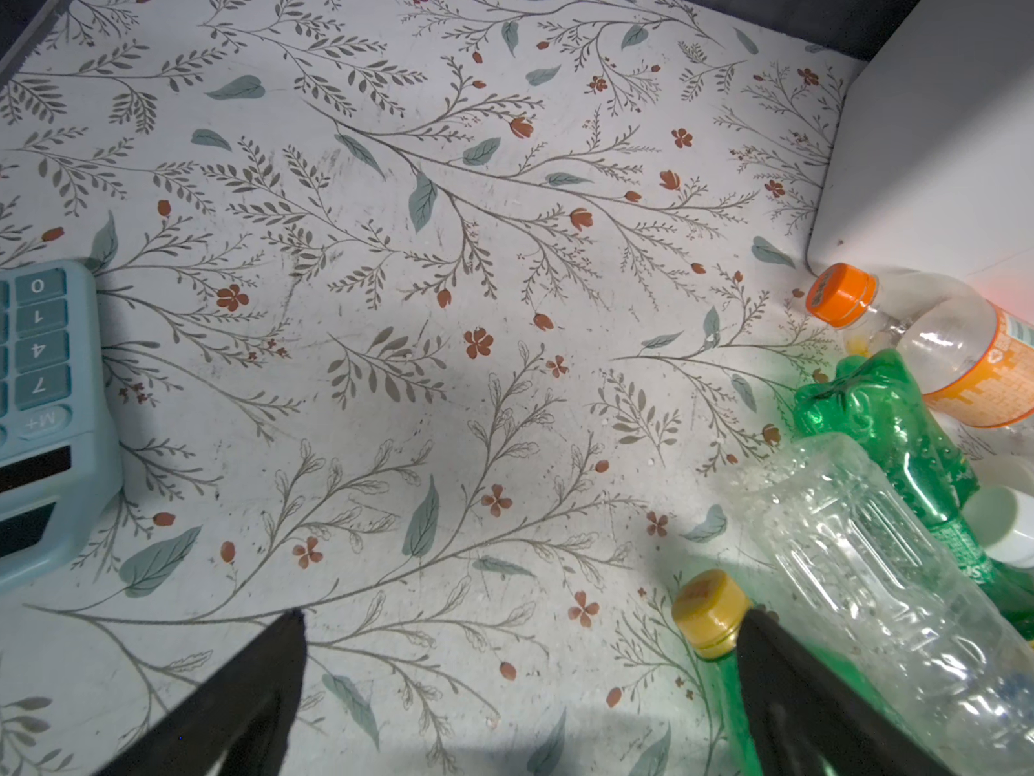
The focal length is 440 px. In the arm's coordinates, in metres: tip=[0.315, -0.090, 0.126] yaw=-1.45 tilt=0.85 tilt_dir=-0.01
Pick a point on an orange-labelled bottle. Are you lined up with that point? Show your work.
Orange-labelled bottle: at (998, 376)
Spot straight below the gripper: (477, 603)
Gap right in the image ~ 0.257 m
Gap up in the image ~ 0.098 m
Image right, in the arm's axes = (cos(yaw), sin(yaw)) = (cos(-1.45), sin(-1.45)) = (0.121, -0.993)
Image up, in the arm's axes = (-sin(yaw), cos(yaw)) = (0.993, 0.121)
Move = gap right * image right + gap up * image up = 0.257 * (0.121, -0.993) + 0.098 * (0.993, 0.121) = (0.128, -0.243) m
Goal = tip + move = (0.315, -0.090) + (0.128, -0.243) = (0.443, -0.333) m
Distance to move = sqrt(0.128**2 + (-0.243)**2) = 0.275 m
Lined up (within 0.02 m)? 0.275 >= 0.02, so no
